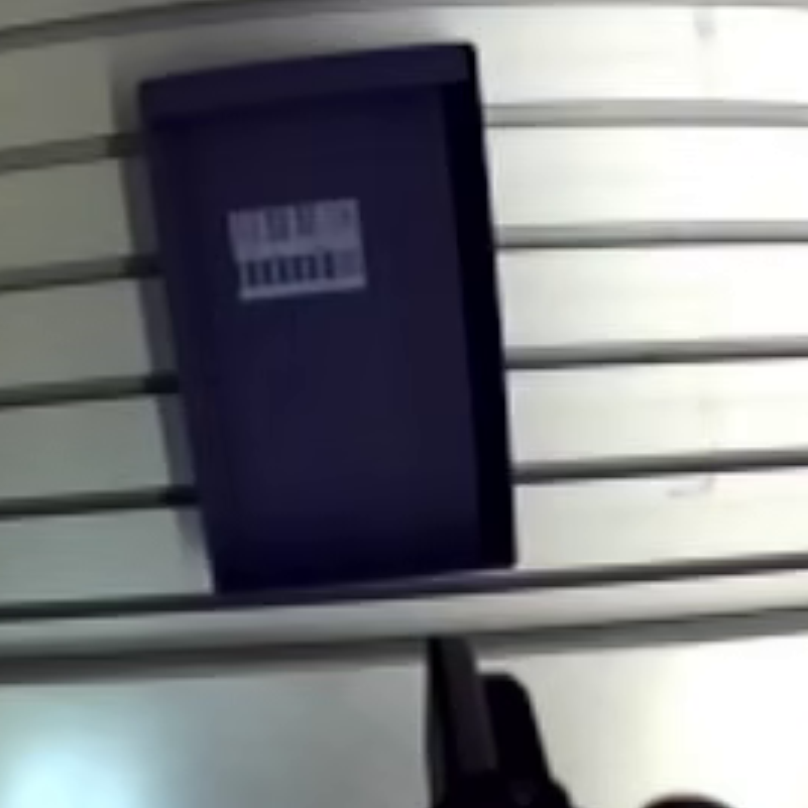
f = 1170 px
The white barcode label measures 3.5 centimetres across.
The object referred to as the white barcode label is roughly 5.0 centimetres long.
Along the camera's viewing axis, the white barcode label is 44.7 centimetres out.
